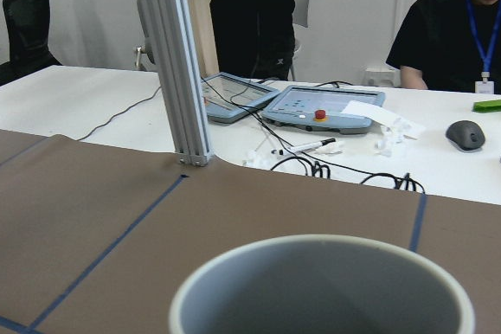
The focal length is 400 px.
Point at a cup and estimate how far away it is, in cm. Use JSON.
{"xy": [293, 319], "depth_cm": 15.3}
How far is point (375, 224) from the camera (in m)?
0.565
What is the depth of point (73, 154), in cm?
82.2
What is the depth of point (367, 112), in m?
1.020
